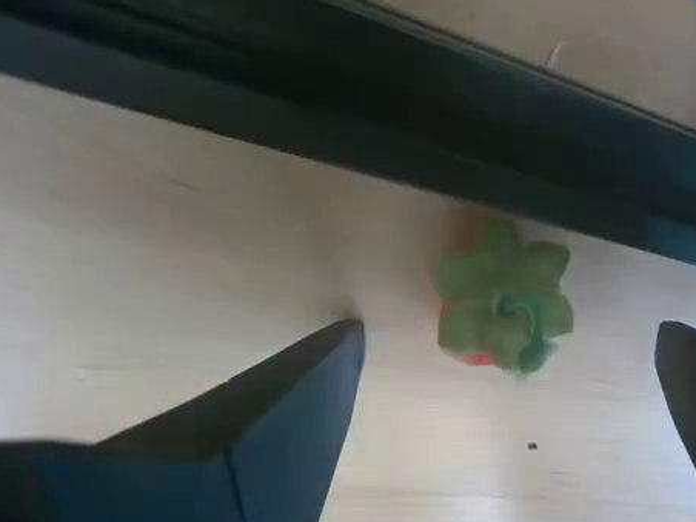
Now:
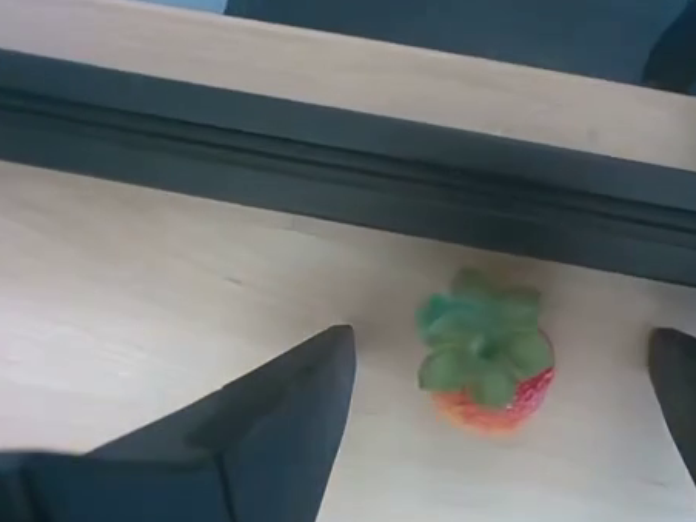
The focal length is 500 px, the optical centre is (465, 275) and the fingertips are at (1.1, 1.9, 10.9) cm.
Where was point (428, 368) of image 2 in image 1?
[449, 324]
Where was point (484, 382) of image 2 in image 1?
[505, 343]
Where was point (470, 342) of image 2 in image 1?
[491, 299]
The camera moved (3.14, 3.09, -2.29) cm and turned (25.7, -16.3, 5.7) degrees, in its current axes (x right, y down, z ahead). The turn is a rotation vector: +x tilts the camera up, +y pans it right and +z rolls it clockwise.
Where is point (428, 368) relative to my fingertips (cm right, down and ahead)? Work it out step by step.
Match in image 1: (449, 324)
Lens distortion: small
Corrected for the turn = (449, 324) rotated by (-25.7, 16.3, -5.7) degrees = (625, 581)
Disparity in y = 581 - 368 = 213 px
Pixels from centre = 581 - 275 = 306 px
Depth = (focal length * move down - pixels from centre * move ahead) / disparity = (500 * 3.09 - 306 * (-2.29)) / 213 = (1545 - (-700.74)) / 213 = 2245.74 / 213 = 10.5 cm
Right of the camera = (x - centre x) * depth / focal length = (428 - 465) * 10.5 / 500 = -0.8 cm
Down from the camera = (y - centre y) * depth / focal length = (368 - 275) * 10.5 / 500 = 2.0 cm
Offset = (right, down, depth) - fingertips = (-0.8, 2.0, 10.5) - (1.1, 1.9, 10.9) = (-1.9, 0.1, -0.4) cm
Between the fingers? yes
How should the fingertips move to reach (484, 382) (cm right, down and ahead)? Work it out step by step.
Match in image 1: (505, 343)
Lens distortion: small
Corrected for the turn = (505, 343) rotated by (-25.7, 16.3, -5.7) degrees = (704, 609)
Disparity in y = 609 - 382 = 227 px
Pixels from centre = 609 - 275 = 334 px
Depth = (focal length * move down - pixels from centre * move ahead) / disparity = (500 * 3.09 - 334 * (-2.29)) / 227 = (1545 - (-764.86)) / 227 = 2309.86 / 227 = 10.2 cm
Right of the camera = (x - centre x) * depth / focal length = (484 - 465) * 10.2 / 500 = 0.4 cm
Down from the camera = (y - centre y) * depth / focal length = (382 - 275) * 10.2 / 500 = 2.2 cm
Offset = (right, down, depth) - fingertips = (0.4, 2.2, 10.2) - (1.1, 1.9, 10.9) = (-0.7, 0.3, -0.7) cm
Between the fingers? yes
